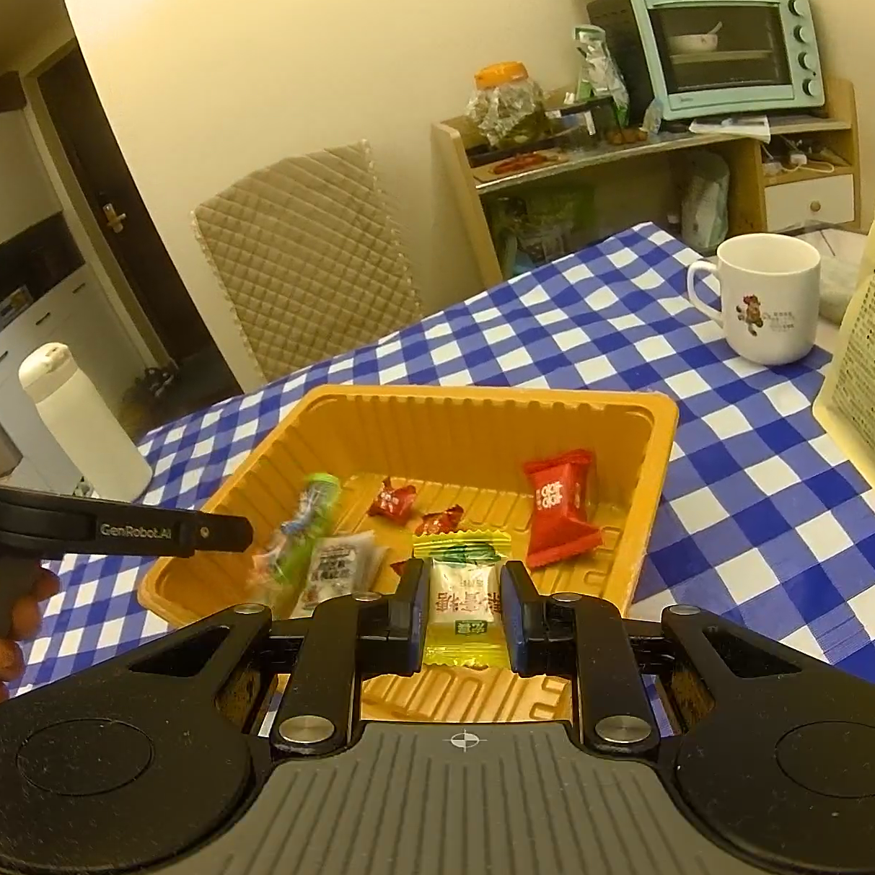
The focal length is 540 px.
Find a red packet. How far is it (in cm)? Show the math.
Position in the image: (559, 529)
Edge pixels: (553, 457), (565, 558)
Size in the image = sqrt((565 - 553)**2 + (558 - 457)**2) = 102 px
Actual size ~ 6.0 cm
Depth = focal length * actual size / size in the image = 540 * 6.0 / 102 = 31.8 cm
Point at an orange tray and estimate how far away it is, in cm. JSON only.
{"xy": [463, 444], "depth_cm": 35.7}
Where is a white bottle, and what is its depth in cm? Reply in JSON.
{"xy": [74, 412], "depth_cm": 43.2}
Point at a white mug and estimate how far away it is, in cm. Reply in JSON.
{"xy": [767, 275], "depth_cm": 32.0}
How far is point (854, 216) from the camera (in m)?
0.93
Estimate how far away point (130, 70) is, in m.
0.89
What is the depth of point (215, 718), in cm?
5.5
